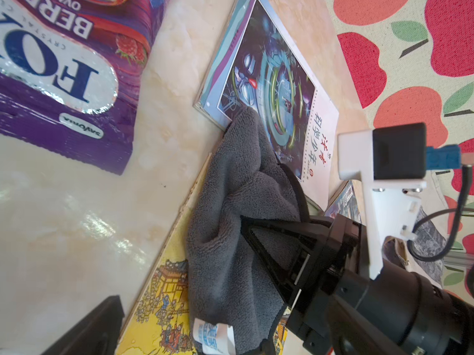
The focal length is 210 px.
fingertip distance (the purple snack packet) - 0.147 m
